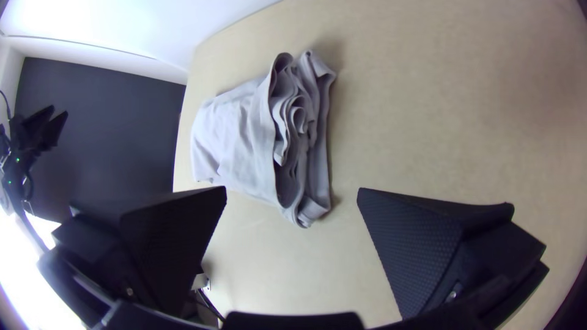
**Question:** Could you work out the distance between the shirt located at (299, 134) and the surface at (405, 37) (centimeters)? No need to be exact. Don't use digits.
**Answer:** sixteen centimetres

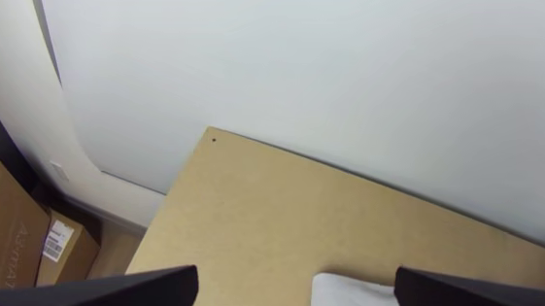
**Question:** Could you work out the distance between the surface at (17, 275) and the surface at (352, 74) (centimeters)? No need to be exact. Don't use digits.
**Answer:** one hundred eighteen centimetres

